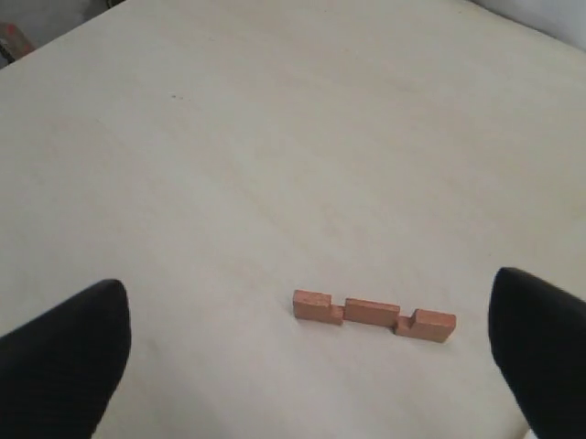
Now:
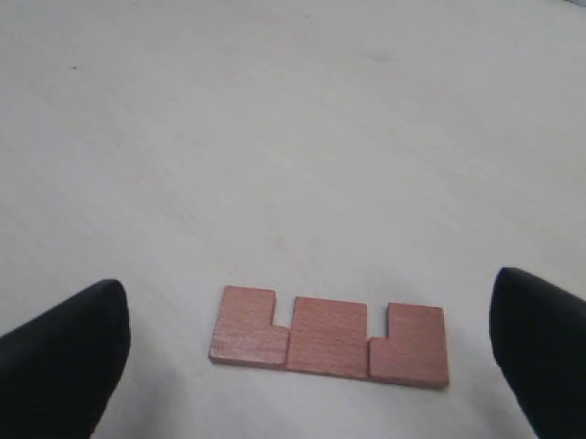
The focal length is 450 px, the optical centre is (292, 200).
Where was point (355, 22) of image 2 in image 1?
[374, 56]
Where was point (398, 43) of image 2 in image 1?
[407, 75]
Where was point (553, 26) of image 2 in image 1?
[531, 59]
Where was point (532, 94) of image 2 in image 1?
[507, 120]
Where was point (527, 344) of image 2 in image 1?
on the gripper
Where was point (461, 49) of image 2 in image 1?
[455, 81]
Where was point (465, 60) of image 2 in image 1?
[458, 91]
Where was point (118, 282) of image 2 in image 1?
on the gripper
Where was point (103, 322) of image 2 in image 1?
on the gripper
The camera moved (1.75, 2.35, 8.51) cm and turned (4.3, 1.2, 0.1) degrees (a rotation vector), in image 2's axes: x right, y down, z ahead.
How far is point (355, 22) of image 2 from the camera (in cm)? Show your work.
In image 1: (374, 56)
Lens distortion: small
Corrected for the turn = (374, 56) rotated by (-4.3, -1.2, -0.1) degrees = (362, 93)
Parallax in y = 93 − 22 = 71 px
Pixels from centre = 93 − 200 = -107 px
Depth = (focal length × move down − pixels from centre × move ahead) ÷ parallax = (450 × 2.35 − (-107) × 8.51) ÷ 71 = (1057.5 − (-910.57)) ÷ 71 = 1968.07 ÷ 71 = 27.7 cm
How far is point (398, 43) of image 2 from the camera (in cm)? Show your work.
In image 1: (407, 75)
Lens distortion: small
Corrected for the turn = (407, 75) rotated by (-4.3, -1.2, -0.1) degrees = (395, 111)
Parallax in y = 111 − 43 = 68 px
Pixels from centre = 111 − 200 = -89 px
Depth = (focal length × move down − pixels from centre × move ahead) ÷ parallax = (450 × 2.35 − (-89) × 8.51) ÷ 68 = (1057.5 − (-757.39)) ÷ 68 = 1814.89 ÷ 68 = 26.7 cm
